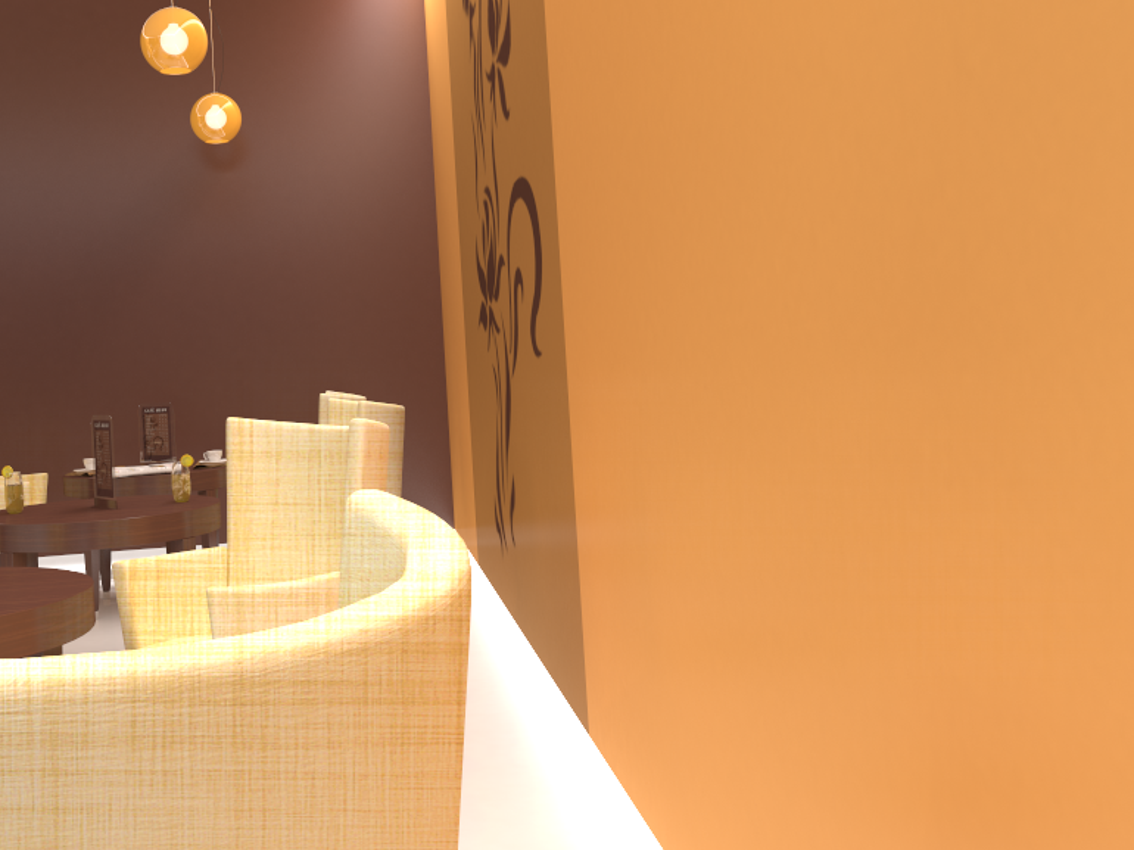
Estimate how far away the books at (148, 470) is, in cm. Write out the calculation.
Edge pixels: (112, 473), (175, 466)
Real size ~ 30.5 cm
Apparent size = sqrt((175 - 112)**2 + (473 - 466)**2) = 63 px
Focal length ~ 1310 px
Depth = focal length * real size / apparent size = 1310 * 30.5 / 63 = 634.2 cm
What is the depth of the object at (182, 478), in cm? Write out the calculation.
Edge pixels: (184, 454), (179, 502)
Real size ~ 17.9 cm
Apparent size = sqrt((184 - 179)**2 + (502 - 454)**2) = 48 px
Depth = focal length * real size / apparent size = 1310 * 17.9 / 48 = 488.5 cm
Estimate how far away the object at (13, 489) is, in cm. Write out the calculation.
Edge pixels: (9, 465), (14, 514)
Real size ~ 17.6 cm
Apparent size = sqrt((14 - 9)**2 + (514 - 465)**2) = 49 px
Depth = focal length * real size / apparent size = 1310 * 17.6 / 49 = 470.5 cm
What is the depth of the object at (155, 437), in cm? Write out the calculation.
Edge pixels: (155, 405), (158, 463)
Real size ~ 29.1 cm
Apparent size = sqrt((158 - 155)**2 + (463 - 405)**2) = 58 px
Depth = focal length * real size / apparent size = 1310 * 29.1 / 58 = 657.3 cm
